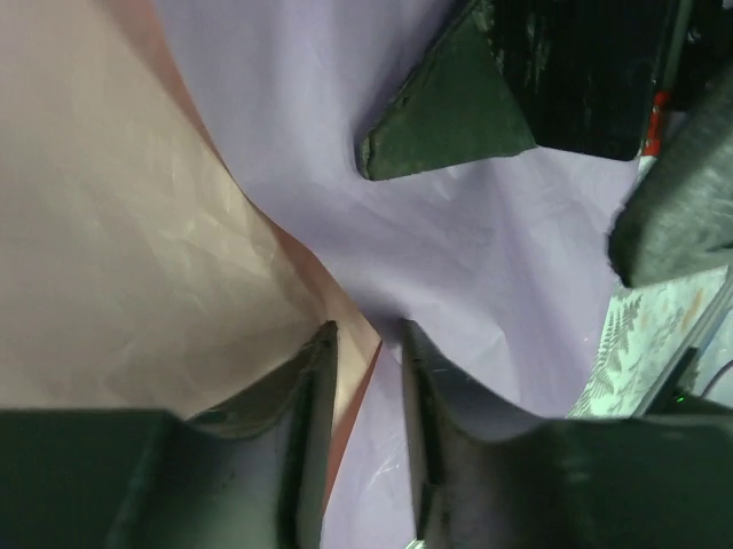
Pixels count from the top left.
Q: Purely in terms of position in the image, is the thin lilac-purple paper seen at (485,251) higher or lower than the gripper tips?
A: The thin lilac-purple paper seen at (485,251) is higher in the image.
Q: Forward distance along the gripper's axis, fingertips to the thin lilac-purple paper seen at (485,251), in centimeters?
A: In the gripper's forward direction, the gap from the tips to the thin lilac-purple paper seen at (485,251) measures 5.3 cm.
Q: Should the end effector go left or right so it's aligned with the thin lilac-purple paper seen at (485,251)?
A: To bring the tool in line with the thin lilac-purple paper seen at (485,251), nudge it right.
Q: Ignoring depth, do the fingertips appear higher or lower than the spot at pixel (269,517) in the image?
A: The fingertips are higher in the image.
